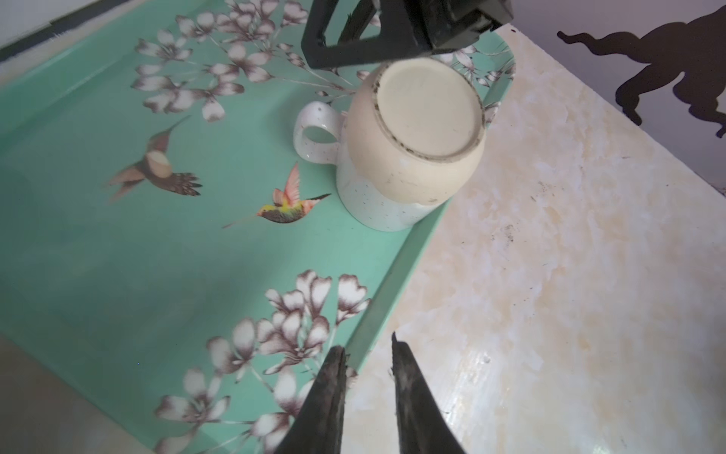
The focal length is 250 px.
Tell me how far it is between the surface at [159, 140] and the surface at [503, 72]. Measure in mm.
356 mm

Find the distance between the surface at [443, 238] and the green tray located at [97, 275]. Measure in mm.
256 mm

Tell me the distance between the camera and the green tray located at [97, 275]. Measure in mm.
167 mm

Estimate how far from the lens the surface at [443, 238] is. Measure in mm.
230 mm

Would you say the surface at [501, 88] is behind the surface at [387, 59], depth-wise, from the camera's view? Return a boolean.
true

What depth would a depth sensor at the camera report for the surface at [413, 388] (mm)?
73 mm

